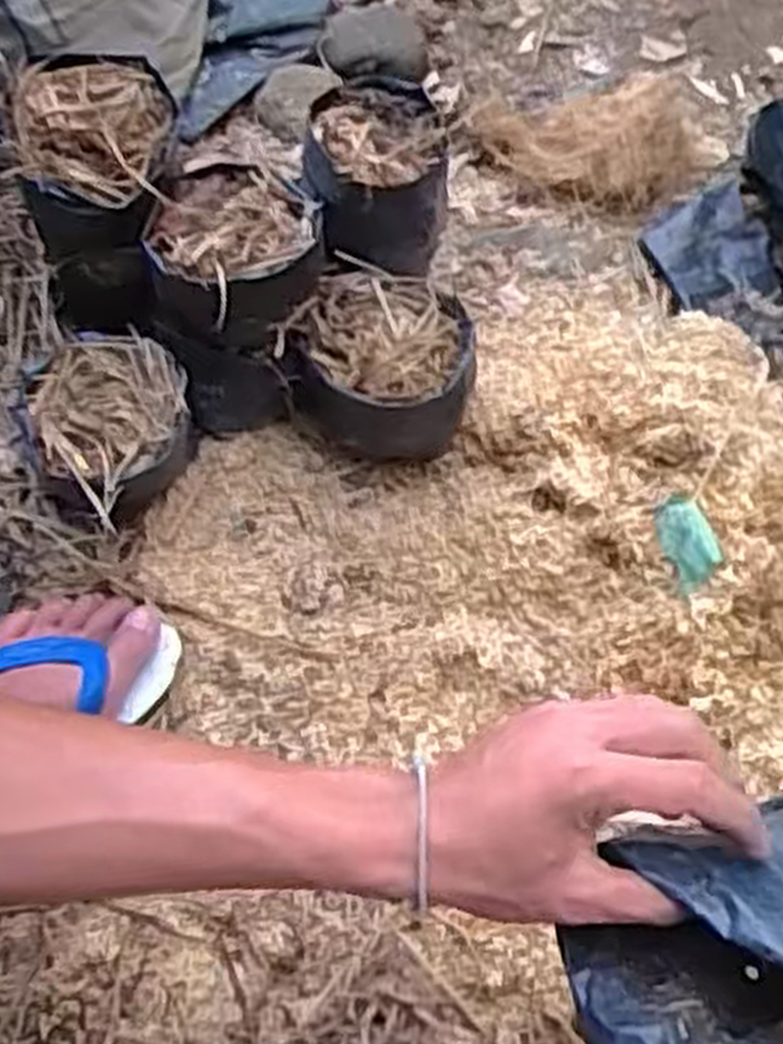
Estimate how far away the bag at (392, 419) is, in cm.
81.0
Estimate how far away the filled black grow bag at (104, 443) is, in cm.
78.5
